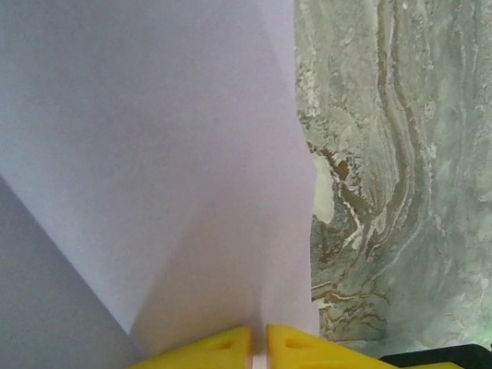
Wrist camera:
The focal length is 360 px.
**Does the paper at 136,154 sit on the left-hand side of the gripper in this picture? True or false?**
True

